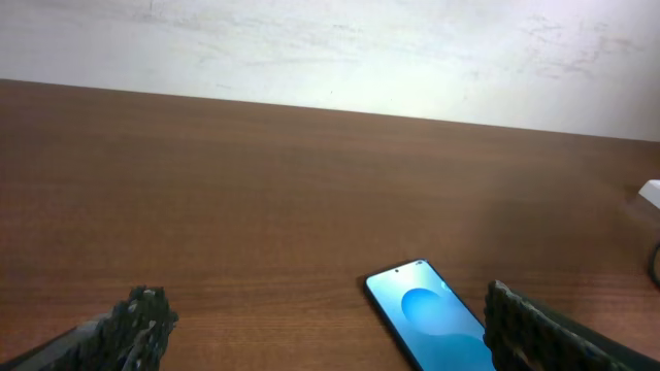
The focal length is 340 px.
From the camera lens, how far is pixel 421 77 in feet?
2.005

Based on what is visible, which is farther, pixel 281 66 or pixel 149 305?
pixel 281 66

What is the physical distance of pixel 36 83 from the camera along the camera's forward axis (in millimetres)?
530

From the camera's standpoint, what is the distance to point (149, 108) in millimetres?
522

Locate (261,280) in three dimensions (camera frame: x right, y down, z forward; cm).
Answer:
(-6.1, 8.4, 29.6)

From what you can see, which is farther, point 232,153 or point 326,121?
point 326,121

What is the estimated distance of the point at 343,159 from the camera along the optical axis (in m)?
0.489

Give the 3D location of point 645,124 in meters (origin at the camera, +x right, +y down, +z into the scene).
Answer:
(0.691, -0.136, 0.729)

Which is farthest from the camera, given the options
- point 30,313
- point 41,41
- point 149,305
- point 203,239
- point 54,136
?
point 41,41

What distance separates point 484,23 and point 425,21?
10.6cm

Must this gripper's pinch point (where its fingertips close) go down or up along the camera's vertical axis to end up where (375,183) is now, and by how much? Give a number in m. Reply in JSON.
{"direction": "up", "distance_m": 0.036}

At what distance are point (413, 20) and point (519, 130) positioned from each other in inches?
13.00

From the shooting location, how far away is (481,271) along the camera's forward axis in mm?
346

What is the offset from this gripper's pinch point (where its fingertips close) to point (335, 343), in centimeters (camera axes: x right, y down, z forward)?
(0.5, 8.9, 16.5)

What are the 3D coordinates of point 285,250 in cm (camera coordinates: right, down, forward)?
(-4.5, 6.4, 32.9)

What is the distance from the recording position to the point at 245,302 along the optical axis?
10.91 inches

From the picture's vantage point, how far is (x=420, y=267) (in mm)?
325

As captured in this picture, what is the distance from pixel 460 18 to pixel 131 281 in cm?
60.0

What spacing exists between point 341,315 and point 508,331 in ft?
0.698

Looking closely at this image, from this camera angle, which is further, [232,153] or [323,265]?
[232,153]

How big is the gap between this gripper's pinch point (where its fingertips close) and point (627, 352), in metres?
0.065

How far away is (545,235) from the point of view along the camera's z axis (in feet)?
1.360

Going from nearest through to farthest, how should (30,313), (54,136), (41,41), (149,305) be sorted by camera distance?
(149,305) → (30,313) → (54,136) → (41,41)

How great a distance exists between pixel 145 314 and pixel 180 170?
356 mm

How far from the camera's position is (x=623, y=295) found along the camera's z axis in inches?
13.77

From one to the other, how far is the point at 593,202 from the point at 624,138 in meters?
0.386

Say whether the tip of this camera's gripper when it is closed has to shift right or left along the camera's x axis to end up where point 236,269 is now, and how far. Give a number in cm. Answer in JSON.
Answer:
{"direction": "left", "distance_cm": 8.4}
